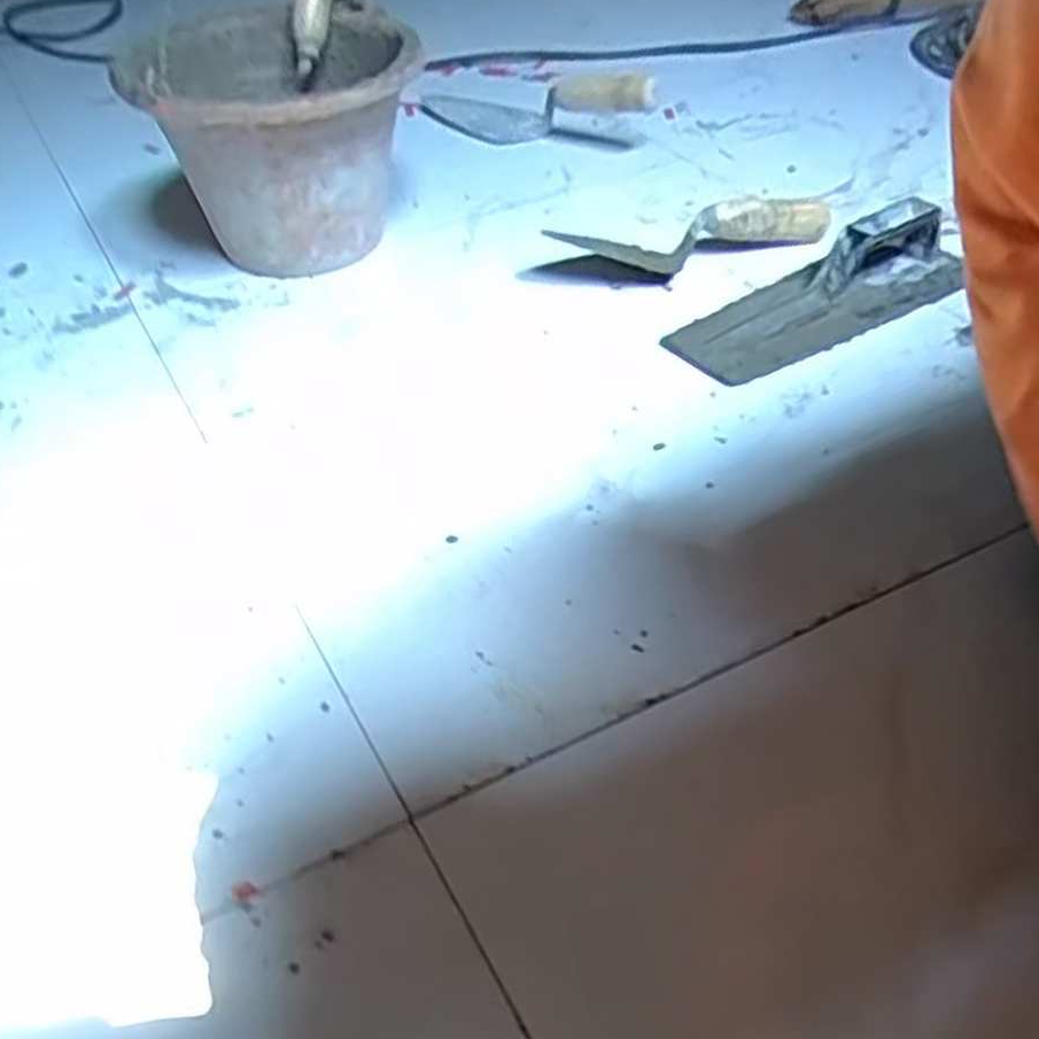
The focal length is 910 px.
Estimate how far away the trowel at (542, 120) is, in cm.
103.4
